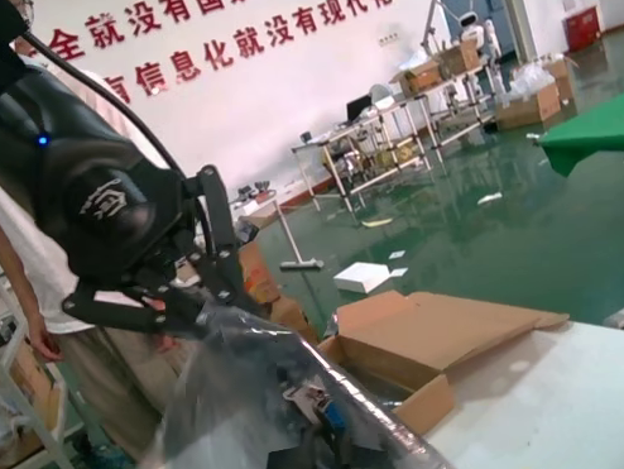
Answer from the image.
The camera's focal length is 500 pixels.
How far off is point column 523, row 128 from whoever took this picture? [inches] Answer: It's roughly 179.0 inches from the lens.
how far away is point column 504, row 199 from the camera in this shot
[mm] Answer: Its depth is about 3178 millimetres.
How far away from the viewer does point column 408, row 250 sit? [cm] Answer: I'd say 302.0 centimetres.
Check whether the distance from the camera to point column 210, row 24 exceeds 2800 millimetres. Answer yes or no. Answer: yes
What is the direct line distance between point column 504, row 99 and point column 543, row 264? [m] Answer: 2.894 metres or so.
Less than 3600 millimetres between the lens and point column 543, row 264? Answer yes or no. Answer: yes
